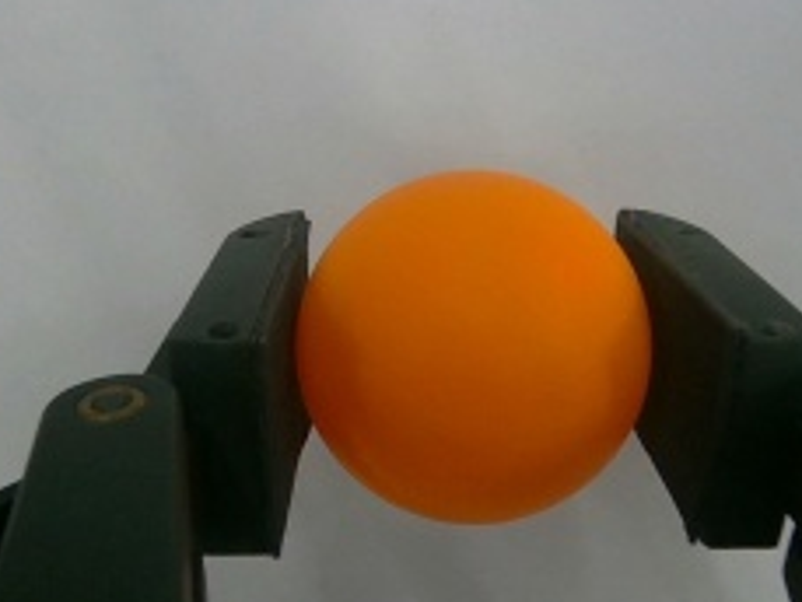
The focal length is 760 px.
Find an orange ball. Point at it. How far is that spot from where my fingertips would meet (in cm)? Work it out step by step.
Where the fingertips would meet: pixel (468, 334), depth ≈ 11.2 cm
Orange ball: pixel (474, 334), depth ≈ 8.6 cm
Forward = object depth − fingertip depth = 8.6 − 11.2 = -2.6 cm
Right of the fingertips ≈ -0.1 cm
Down from the fingertips ≈ -0.2 cm
Distance = √(forward² + right² + down²) = √((-2.6)² + (-0.1)² + (-0.2)²) = 2.6 cm
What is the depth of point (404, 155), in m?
0.133
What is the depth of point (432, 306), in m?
0.087
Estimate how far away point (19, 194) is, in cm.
13.9
